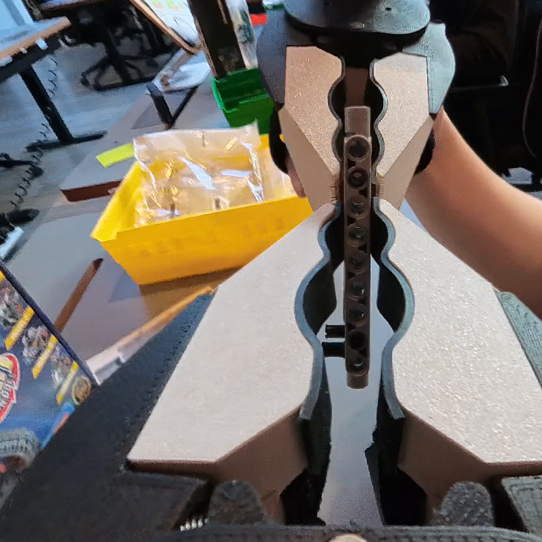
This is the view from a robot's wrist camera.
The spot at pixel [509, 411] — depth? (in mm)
66 mm.
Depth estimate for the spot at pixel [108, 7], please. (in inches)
172.6 in.
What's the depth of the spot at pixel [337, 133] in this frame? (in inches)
6.8 in.
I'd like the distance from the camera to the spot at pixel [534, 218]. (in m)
0.351 m.
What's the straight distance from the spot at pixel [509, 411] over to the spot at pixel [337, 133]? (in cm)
13.1 cm.
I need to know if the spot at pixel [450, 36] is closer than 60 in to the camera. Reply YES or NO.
YES.
